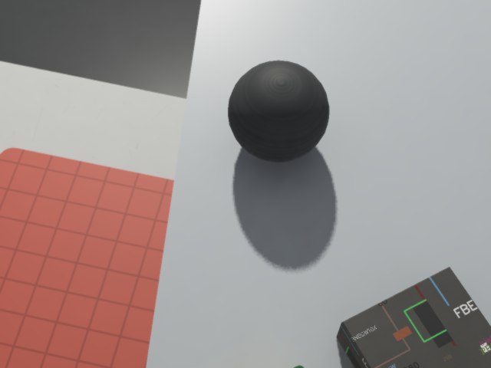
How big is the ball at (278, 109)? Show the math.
Real size ≈ 6.5 cm
Opposite edges: (278, 60), (278, 162)
Size in the image = 162 - 60 = 102 px
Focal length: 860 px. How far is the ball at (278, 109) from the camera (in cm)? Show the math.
Distance from the camera = focal length × real size / size in the image = 860 × 6.5 / 102 = 54.8 cm
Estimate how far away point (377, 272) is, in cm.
55.1
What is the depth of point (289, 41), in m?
0.64
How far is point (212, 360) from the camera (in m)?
0.52
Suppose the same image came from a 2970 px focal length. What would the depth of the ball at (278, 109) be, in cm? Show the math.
Distance from the camera = focal length × real size / size in the image = 2970 × 6.5 / 102 = 189.3 cm
